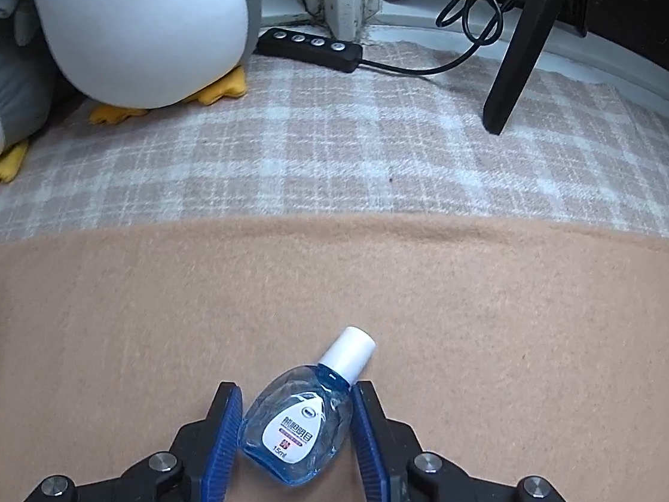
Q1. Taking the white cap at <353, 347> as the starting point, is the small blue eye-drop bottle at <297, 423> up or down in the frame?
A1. Down

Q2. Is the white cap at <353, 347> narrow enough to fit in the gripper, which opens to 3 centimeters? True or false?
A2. True

